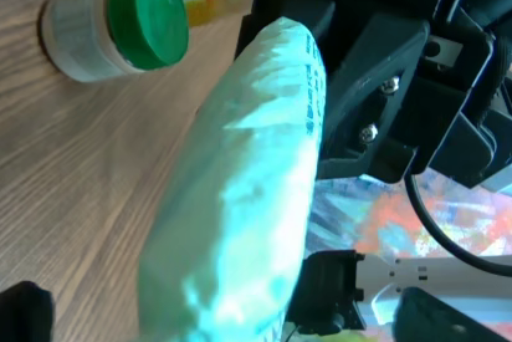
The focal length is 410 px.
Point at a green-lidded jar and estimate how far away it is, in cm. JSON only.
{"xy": [114, 25], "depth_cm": 25.6}
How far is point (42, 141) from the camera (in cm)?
27.6
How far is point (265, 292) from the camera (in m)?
0.064
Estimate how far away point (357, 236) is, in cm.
110.9
